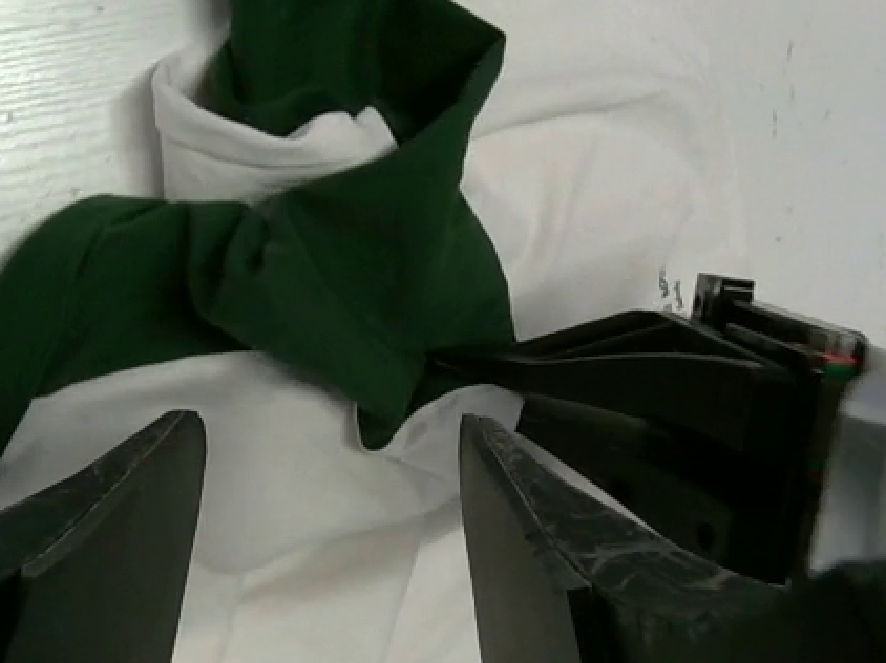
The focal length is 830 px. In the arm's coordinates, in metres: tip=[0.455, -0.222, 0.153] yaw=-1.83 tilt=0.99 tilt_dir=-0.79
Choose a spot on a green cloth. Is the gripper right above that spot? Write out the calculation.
Green cloth: at (362, 271)
Where the gripper would land: (102, 373)
Error right in the picture ≈ 0.067 m
Error up in the picture ≈ 0.029 m
Picture right, in the arm's axes = (cos(yaw), sin(yaw)) = (cos(-1.83), sin(-1.83)) = (-0.256, -0.967)
Picture up, in the arm's axes = (-sin(yaw), cos(yaw)) = (0.967, -0.256)
Move = error right × picture right + error up × picture up = 0.067 × (-0.256, -0.967) + 0.029 × (0.967, -0.256) = (0.011, -0.072) m
New position = tip + move = (0.455, -0.222) + (0.011, -0.072) = (0.466, -0.294) m
Length of the move = √(0.011² + (-0.072)²) = 0.073 m
Lined up (within 0.02 m)? 0.073 ≥ 0.02, so no
